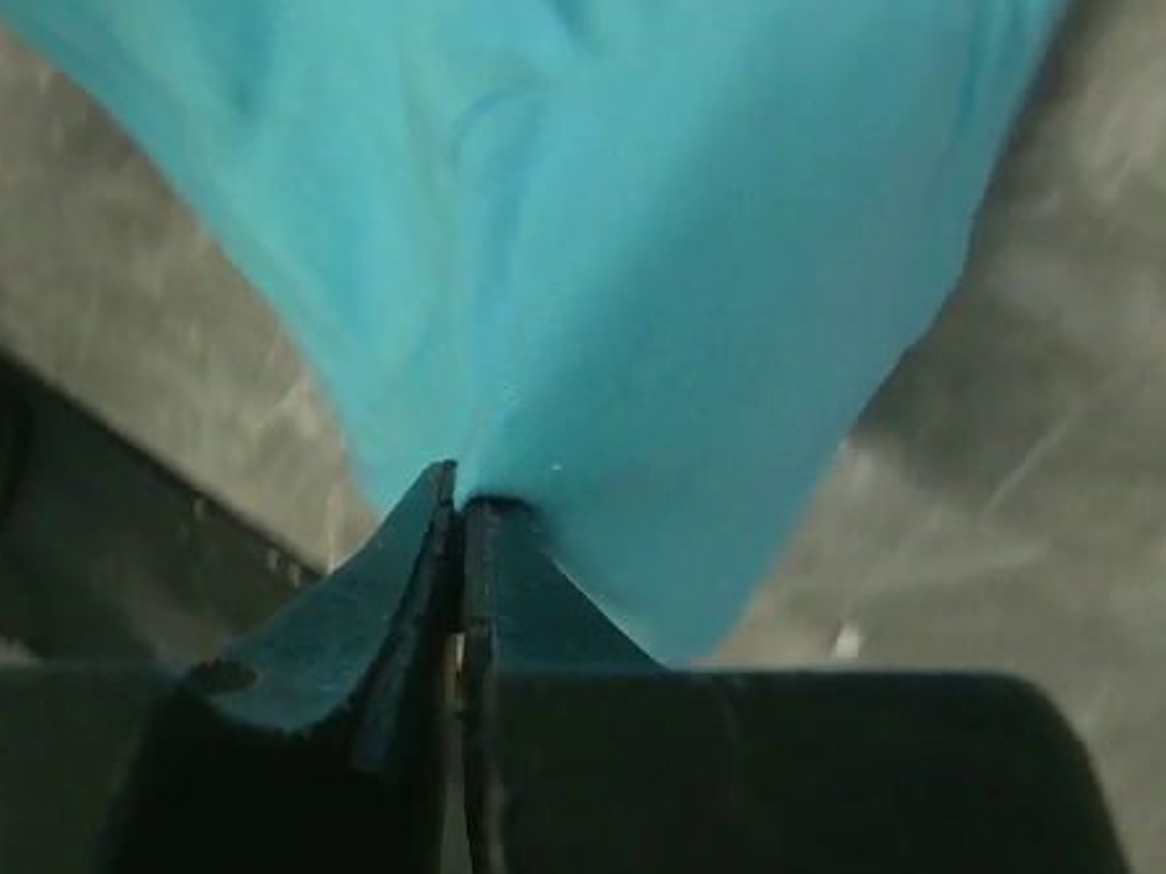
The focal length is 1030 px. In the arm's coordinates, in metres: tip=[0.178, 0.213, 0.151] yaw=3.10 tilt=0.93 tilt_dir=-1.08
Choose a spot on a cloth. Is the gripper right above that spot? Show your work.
Cloth: pixel (533, 131)
Where the gripper would land: (796, 380)
Gap right in the image ≈ -0.066 m
Gap up in the image ≈ 0.064 m
Image right, in the arm's axes = (cos(yaw), sin(yaw)) = (cos(3.10), sin(3.10)) = (-0.999, 0.042)
Image up, in the arm's axes = (-sin(yaw), cos(yaw)) = (-0.042, -0.999)
Move = gap right × image right + gap up × image up = -0.066 × (-0.999, 0.042) + 0.064 × (-0.042, -0.999) = (0.063, -0.067) m
New position = tip + move = (0.178, 0.213) + (0.063, -0.067) = (0.241, 0.146) m
Length of the move = √(0.063² + (-0.067)²) = 0.092 m
Lined up (within 0.02 m)? 0.092 ≥ 0.02, so no
